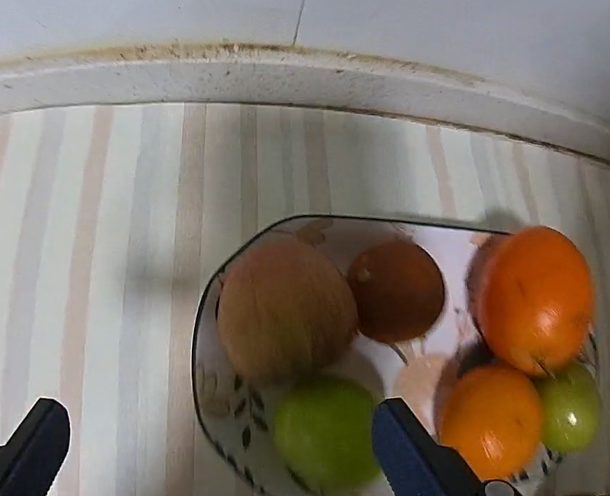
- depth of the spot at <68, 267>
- Approx. 8.9 in
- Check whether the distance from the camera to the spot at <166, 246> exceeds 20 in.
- No
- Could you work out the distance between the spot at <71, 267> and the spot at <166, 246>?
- Approx. 2.3 in
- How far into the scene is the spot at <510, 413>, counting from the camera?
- Approx. 7.6 in
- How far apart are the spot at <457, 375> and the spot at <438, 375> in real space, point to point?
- Approx. 0.6 in
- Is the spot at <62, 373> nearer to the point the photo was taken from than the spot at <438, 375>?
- Yes
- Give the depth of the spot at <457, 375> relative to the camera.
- Approx. 9.7 in
